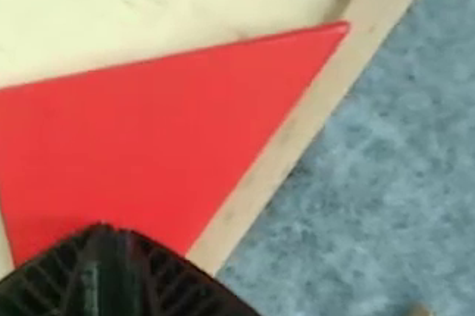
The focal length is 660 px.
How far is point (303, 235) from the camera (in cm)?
13.9
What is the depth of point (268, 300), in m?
0.14
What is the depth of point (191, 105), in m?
0.12
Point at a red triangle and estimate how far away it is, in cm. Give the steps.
Location: (140, 147)
Edges: (159, 57), (195, 237)
Apparent size = √((195 - 159)² + (237 - 57)²) = 184 px
Actual size ≈ 3.6 cm
Distance from the camera = focal length × actual size / apparent size = 660 × 3.6 / 184 = 12.9 cm
